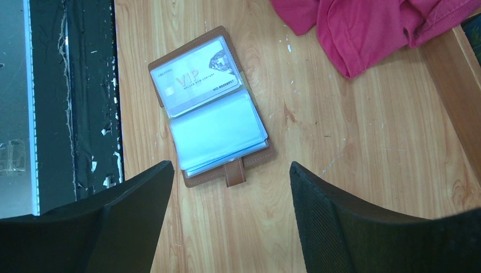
Q1. Measure longest side of the card holder seen at (244,148). [centimetres]
A1. 16.6 cm or so.

Q2. What's the range from the camera to the leather seen at (231,170) in centimetres?
A2. Depth: 25.4 cm.

Q3. Not the length, the width: how wide is the card holder seen at (244,148) in centimetres?
A3. Roughly 9.7 cm.

Q4. What's the depth of the card holder seen at (244,148) in this frame in centimetres?
A4. The camera is 25.3 cm from the card holder seen at (244,148).

